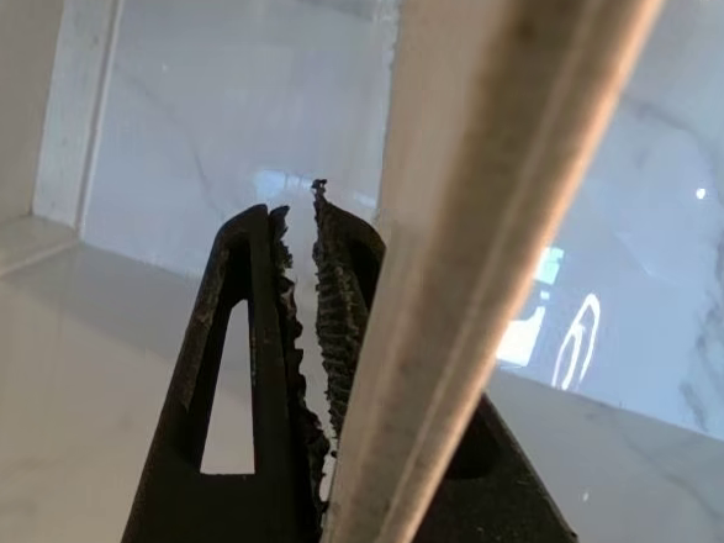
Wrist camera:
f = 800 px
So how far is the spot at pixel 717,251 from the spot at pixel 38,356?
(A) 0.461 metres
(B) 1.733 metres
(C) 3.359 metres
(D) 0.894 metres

A

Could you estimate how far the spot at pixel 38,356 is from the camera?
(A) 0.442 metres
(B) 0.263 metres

A

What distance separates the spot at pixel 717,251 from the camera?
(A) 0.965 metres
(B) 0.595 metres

B

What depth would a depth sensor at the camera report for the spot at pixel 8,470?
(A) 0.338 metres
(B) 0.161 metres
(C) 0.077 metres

A

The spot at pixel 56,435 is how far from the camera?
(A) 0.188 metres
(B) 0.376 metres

B

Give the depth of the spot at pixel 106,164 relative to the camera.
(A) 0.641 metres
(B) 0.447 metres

A

